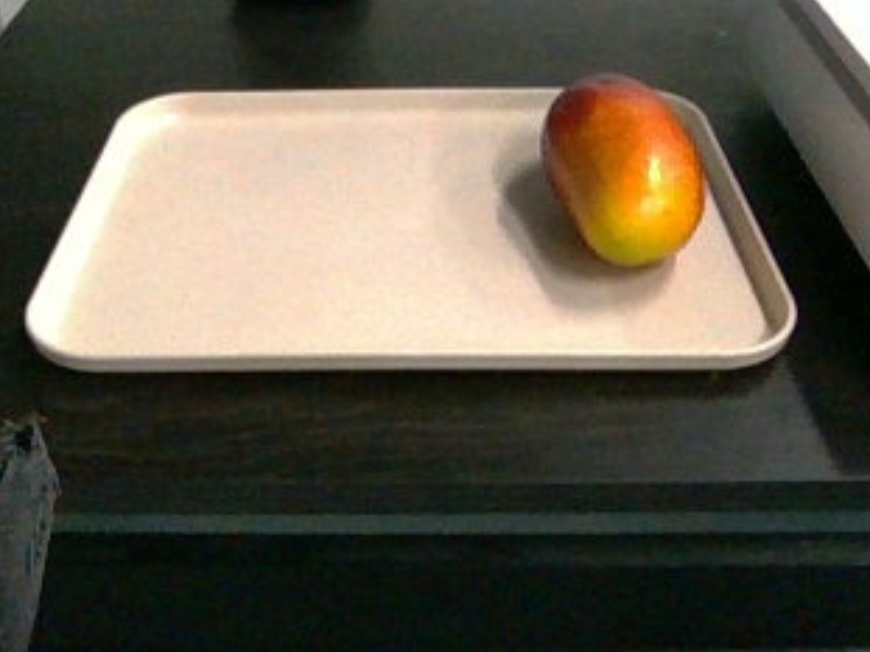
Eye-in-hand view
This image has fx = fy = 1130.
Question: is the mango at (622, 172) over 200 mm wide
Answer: no

